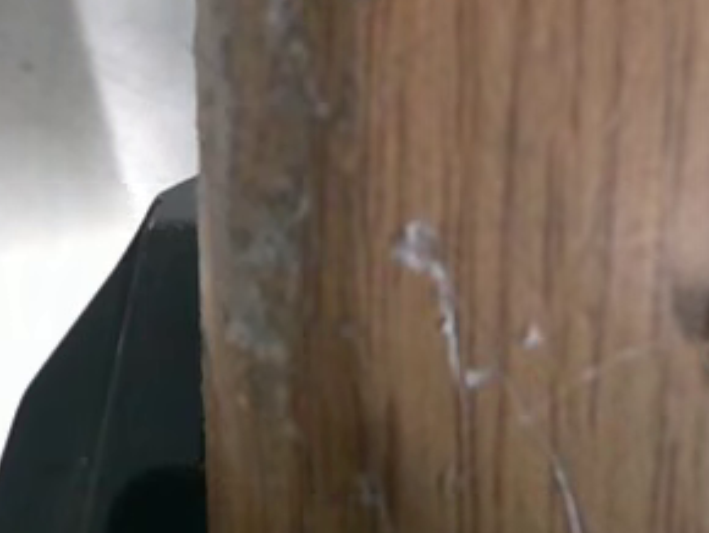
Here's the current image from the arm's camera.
How far into the scene is the point at column 135, row 33, counting from the camera?
Answer:
Around 20.7 cm.
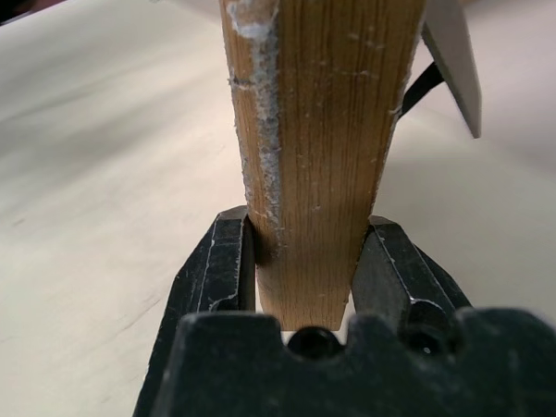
How far into the scene is the point at column 58, row 358, counting from the camera?
Answer:
Around 17.1 cm.
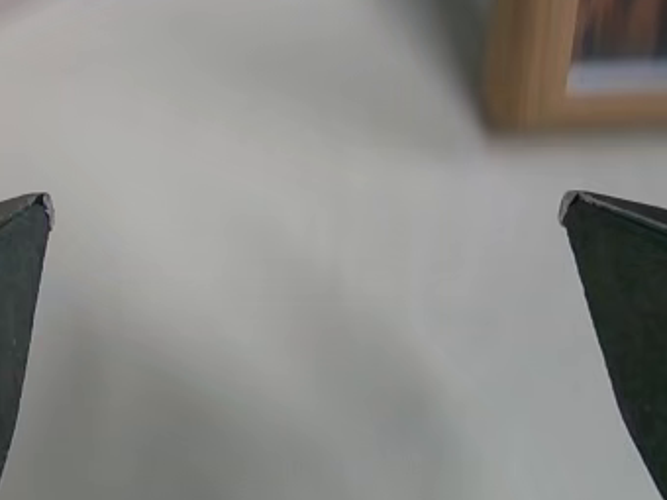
How far into the scene is the point at column 279, row 391, counting from the camera?
Answer:
Around 17.2 cm.
